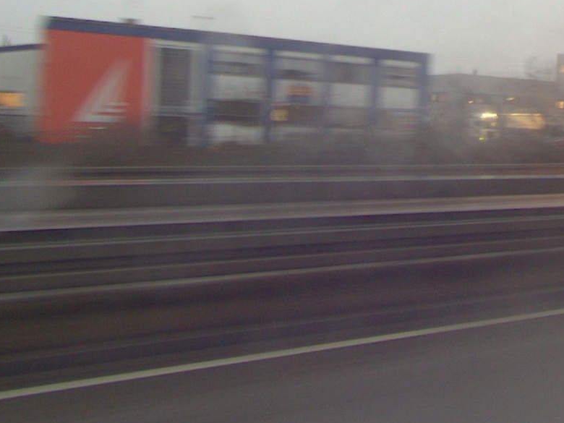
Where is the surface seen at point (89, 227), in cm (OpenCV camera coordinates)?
(-159, 11, 631)

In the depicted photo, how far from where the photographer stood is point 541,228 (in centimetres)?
739

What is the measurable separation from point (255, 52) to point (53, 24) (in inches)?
476

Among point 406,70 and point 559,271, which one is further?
point 406,70

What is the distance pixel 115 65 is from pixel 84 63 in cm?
172

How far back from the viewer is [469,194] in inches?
284

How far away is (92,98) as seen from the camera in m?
43.6

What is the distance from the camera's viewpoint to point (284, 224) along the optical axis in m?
6.60

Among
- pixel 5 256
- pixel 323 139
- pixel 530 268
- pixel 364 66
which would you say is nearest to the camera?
pixel 5 256

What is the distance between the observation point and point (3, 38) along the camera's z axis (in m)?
50.2

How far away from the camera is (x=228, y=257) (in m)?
6.00

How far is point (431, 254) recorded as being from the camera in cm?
787

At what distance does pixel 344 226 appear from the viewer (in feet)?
21.1

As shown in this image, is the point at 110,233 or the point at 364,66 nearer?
the point at 110,233

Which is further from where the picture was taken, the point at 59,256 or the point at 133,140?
the point at 133,140

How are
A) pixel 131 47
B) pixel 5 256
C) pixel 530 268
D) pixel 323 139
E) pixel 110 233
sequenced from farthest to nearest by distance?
pixel 131 47
pixel 323 139
pixel 530 268
pixel 110 233
pixel 5 256

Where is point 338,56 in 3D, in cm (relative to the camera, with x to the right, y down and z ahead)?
(385, -1022, 4824)

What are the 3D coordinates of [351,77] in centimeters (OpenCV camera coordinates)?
(485, -894, 4895)

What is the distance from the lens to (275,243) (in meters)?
6.20

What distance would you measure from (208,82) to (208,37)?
8.92ft

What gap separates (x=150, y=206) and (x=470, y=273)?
3177 millimetres

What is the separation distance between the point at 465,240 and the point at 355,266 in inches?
44.3

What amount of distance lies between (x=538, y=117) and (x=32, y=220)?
60.7m
